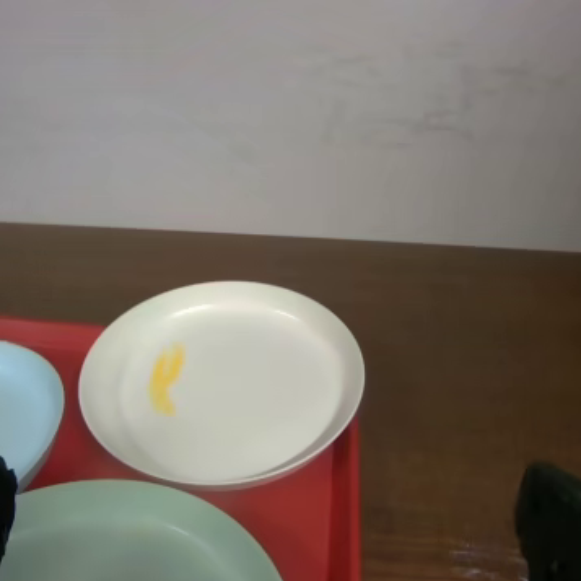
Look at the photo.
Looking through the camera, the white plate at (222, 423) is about 33.7 cm away.
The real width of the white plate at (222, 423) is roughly 18.3 cm.
